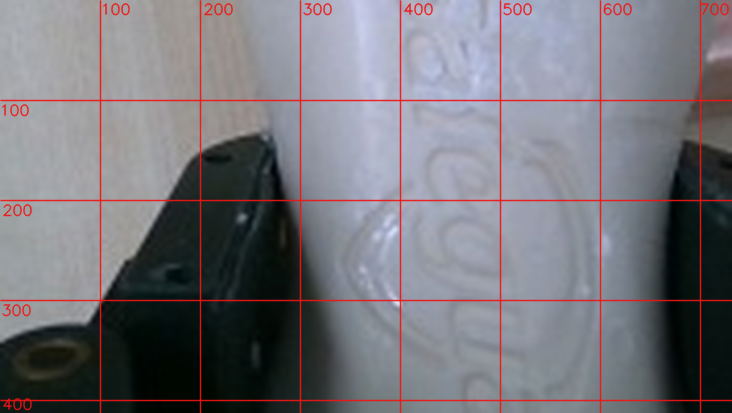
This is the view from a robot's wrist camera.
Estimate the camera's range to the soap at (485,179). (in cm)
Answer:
7.1
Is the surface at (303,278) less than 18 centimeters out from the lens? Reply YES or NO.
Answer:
YES
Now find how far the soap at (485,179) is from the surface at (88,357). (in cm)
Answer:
3.2
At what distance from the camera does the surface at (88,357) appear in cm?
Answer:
6.4
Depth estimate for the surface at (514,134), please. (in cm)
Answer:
7.2
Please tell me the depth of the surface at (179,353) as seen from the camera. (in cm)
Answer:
6.7
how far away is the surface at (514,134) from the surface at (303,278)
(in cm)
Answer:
2.2
